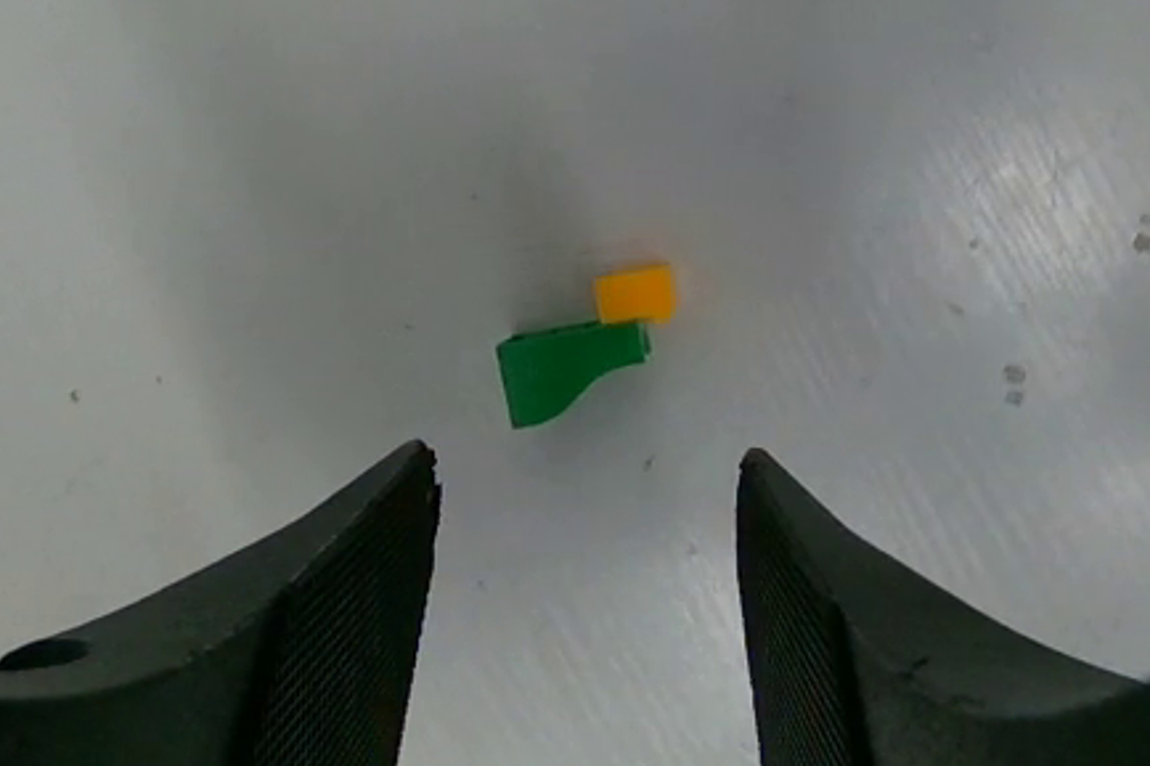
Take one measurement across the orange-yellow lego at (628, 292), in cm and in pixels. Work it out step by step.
True span: about 1.7 cm
Opposite edges: (594, 292), (674, 292)
Apparent span = 674 - 594 = 80 px
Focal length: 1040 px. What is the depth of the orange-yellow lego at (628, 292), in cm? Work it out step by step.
Distance = focal length * true span / apparent span = 1040 * 1.7 / 80 = 22.1 cm
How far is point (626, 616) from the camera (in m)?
0.248
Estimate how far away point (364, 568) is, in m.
0.111
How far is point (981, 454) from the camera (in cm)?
23.4
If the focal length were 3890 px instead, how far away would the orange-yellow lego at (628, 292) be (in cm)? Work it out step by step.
Distance = focal length * true span / apparent span = 3890 * 1.7 / 80 = 82.7 cm
